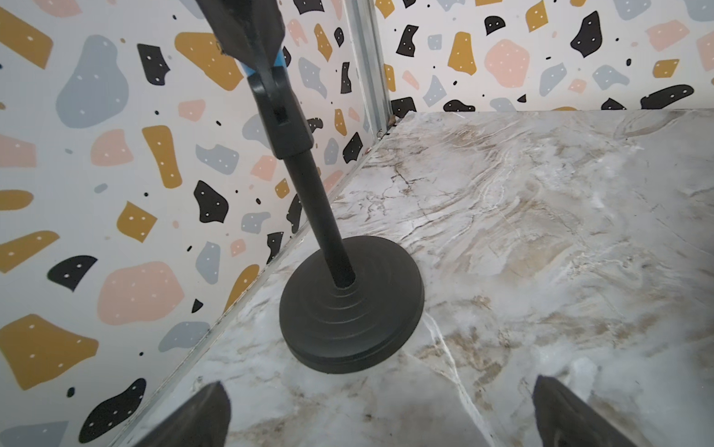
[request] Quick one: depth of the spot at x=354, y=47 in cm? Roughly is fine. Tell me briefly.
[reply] Around 47 cm.
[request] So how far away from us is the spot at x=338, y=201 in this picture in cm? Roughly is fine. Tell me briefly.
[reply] Around 36 cm.
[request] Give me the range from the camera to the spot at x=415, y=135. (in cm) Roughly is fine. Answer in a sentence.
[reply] The camera is 44 cm from the spot at x=415, y=135.
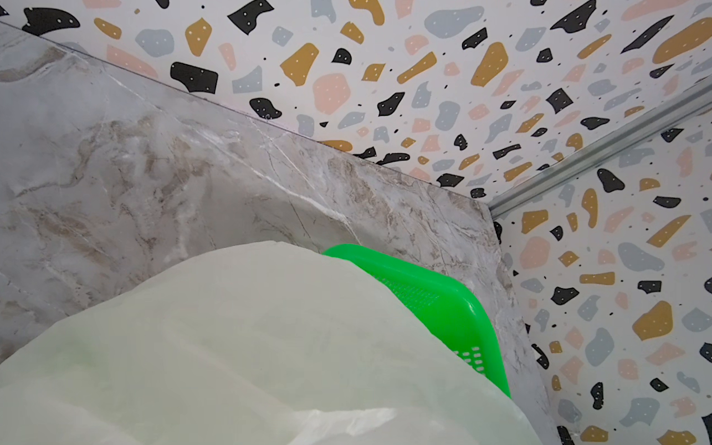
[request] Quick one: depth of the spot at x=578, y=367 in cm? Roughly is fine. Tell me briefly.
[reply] Around 74 cm.
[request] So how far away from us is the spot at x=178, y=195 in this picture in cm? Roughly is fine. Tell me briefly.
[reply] Around 36 cm.
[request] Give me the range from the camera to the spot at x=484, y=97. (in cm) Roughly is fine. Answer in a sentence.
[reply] The camera is 61 cm from the spot at x=484, y=97.
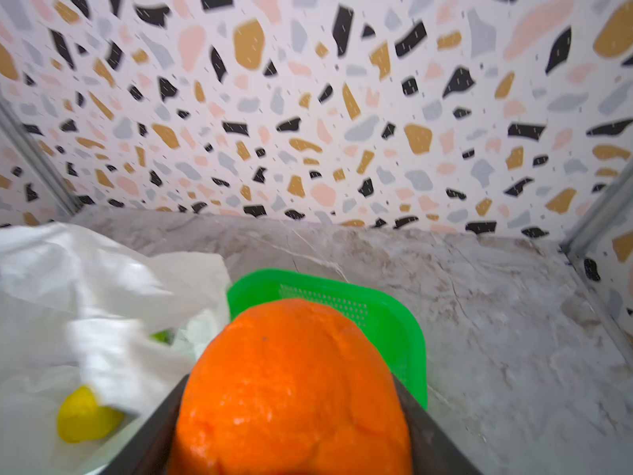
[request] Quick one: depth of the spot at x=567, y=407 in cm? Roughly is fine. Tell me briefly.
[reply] Around 38 cm.
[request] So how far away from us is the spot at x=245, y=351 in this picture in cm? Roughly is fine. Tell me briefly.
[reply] Around 7 cm.
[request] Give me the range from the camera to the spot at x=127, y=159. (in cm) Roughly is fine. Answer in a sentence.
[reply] The camera is 58 cm from the spot at x=127, y=159.
